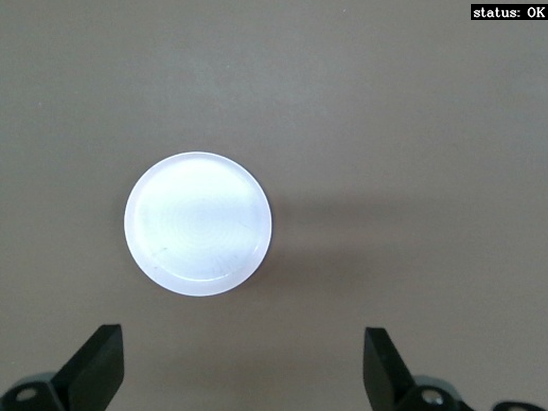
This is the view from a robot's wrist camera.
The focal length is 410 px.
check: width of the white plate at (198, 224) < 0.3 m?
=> yes
